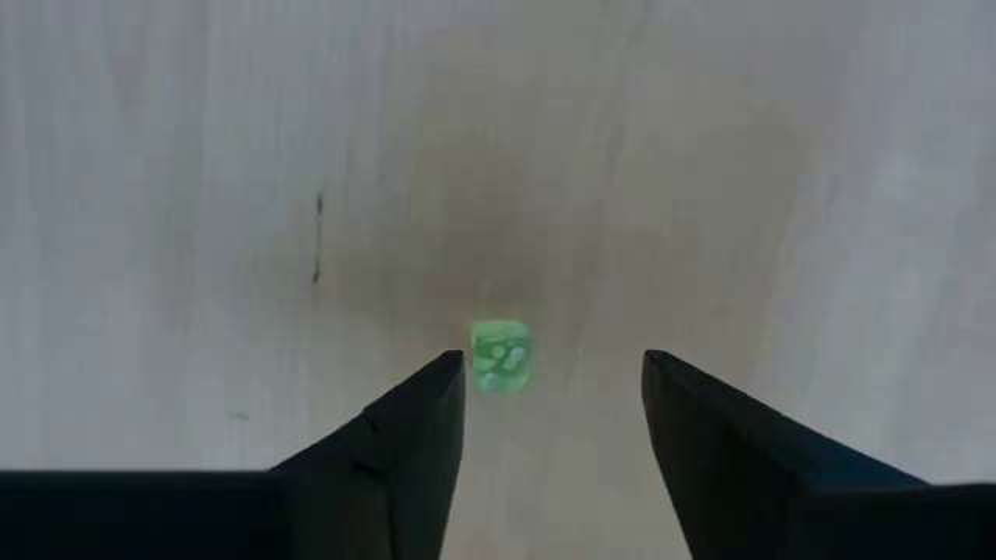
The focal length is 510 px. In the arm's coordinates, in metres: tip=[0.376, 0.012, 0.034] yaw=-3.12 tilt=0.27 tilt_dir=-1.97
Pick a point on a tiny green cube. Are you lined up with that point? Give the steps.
Tiny green cube: at (500, 357)
Spot straight below the gripper: (534, 353)
Gap right in the picture ≈ -0.009 m
Gap up in the picture ≈ 0.000 m
Picture right, in the arm's axes = (cos(yaw), sin(yaw)) = (cos(-3.12), sin(-3.12)) = (-1.000, -0.022)
Picture up, in the arm's axes = (-sin(yaw), cos(yaw)) = (0.022, -1.000)
Move = gap right × picture right + gap up × picture up = -0.009 × (-1.000, -0.022) + 0.000 × (0.022, -1.000) = (0.009, 0.000) m
New position = tip + move = (0.376, 0.012) + (0.009, 0.000) = (0.385, 0.012) m
Length of the move = √(0.009² + 0.000²) = 0.009 m
Lined up (within 0.02 m)? 0.009 < 0.02, so yes
